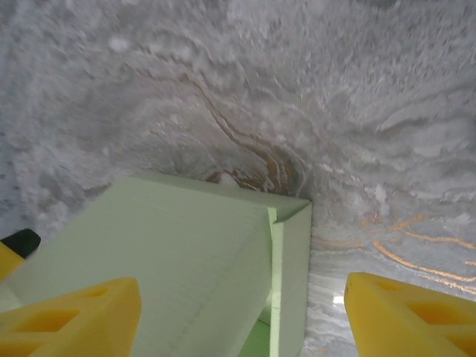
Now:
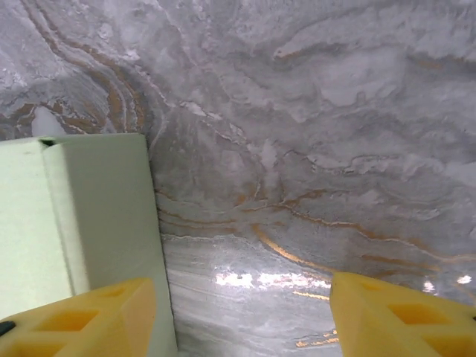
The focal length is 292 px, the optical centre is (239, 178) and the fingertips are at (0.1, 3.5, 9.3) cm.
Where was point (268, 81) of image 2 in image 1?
[374, 146]
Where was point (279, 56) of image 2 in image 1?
[380, 130]
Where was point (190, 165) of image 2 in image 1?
[325, 203]
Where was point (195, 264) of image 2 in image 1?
[334, 270]
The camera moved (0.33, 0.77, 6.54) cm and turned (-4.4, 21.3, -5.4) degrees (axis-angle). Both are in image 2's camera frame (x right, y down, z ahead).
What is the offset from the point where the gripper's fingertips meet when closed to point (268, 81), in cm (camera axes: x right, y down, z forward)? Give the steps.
Same point in image 1: (374, 146)
Lens distortion: small
With the camera's turn undone = (374, 146) rotated by (4.4, -21.3, 5.4) degrees = (261, 134)
Shift in y = 134 - 81 = 53 px
Pixels from centre = 134 - 178 = -44 px
Depth = (focal length * move down - pixels from centre * move ahead) / shift = (292 * 0.77 - (-44) * 6.54) / 53 = (224.84 - (-287.76)) / 53 = 512.6 / 53 = 9.7 cm
Right of the camera = (x - centre x) * depth / focal length = (268 - 239) * 9.7 / 292 = 1.0 cm
Down from the camera = (y - centre y) * depth / focal length = (81 - 178) * 9.7 / 292 = -3.2 cm
Offset = (right, down, depth) - fingertips = (1.0, -3.2, 9.7) - (0.1, 3.5, 9.3) = (0.9, -6.7, 0.4) cm
Between the fingers? no
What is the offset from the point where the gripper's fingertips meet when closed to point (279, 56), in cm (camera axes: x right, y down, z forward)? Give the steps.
Same point in image 1: (380, 130)
Lens distortion: small
With the camera's turn undone = (380, 130) rotated by (4.4, -21.3, 5.4) degrees = (267, 120)
Shift in y = 120 - 56 = 64 px
Pixels from centre = 120 - 178 = -58 px
Depth = (focal length * move down - pixels from centre * move ahead) / shift = (292 * 0.77 - (-58) * 6.54) / 64 = (224.84 - (-379.32)) / 64 = 604.16 / 64 = 9.4 cm
Right of the camera = (x - centre x) * depth / focal length = (279 - 239) * 9.4 / 292 = 1.3 cm
Down from the camera = (y - centre y) * depth / focal length = (56 - 178) * 9.4 / 292 = -3.9 cm
Offset = (right, down, depth) - fingertips = (1.3, -3.9, 9.4) - (0.1, 3.5, 9.3) = (1.2, -7.4, 0.1) cm
Between the fingers? no
